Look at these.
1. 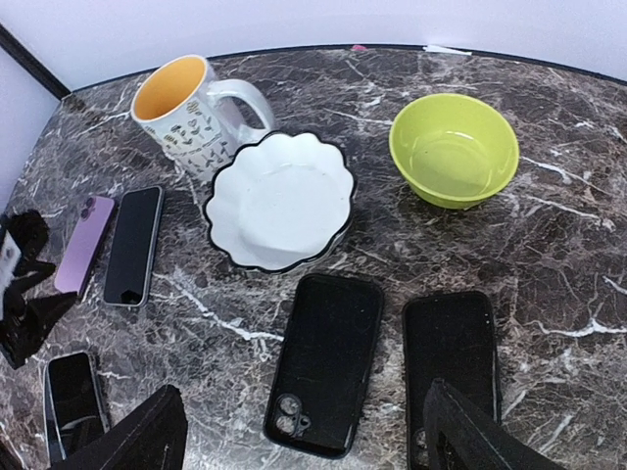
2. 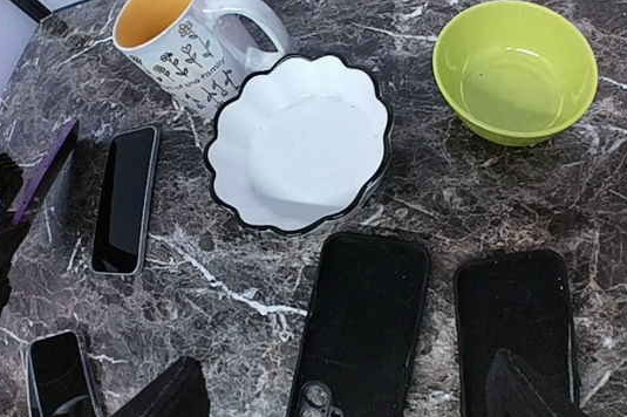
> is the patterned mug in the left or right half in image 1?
left
